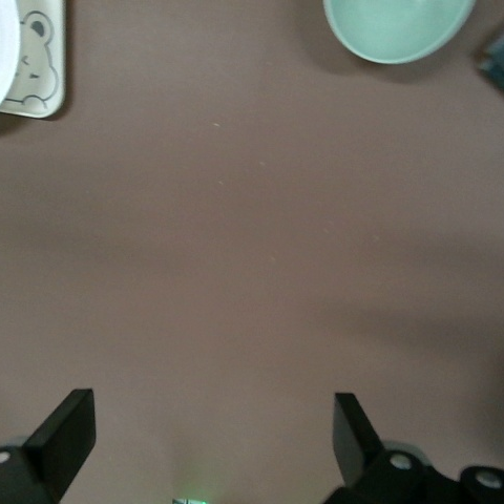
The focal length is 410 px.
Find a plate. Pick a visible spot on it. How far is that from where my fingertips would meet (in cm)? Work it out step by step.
Where the fingertips would meet: at (217, 401), depth ≈ 16.4 cm
Plate: at (392, 32), depth ≈ 38.1 cm
Ahead = object depth - fingertip depth = 38.1 - 16.4 = 21.7 cm
Right of the fingertips ≈ 15.1 cm
Down from the fingertips ≈ -27.0 cm
Straight-line distance = √(ahead² + right² + down²) = √(21.7² + 15.1² + (-27.0)²) = 37.8 cm
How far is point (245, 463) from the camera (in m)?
0.580
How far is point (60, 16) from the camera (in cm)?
44.1
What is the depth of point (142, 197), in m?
0.488
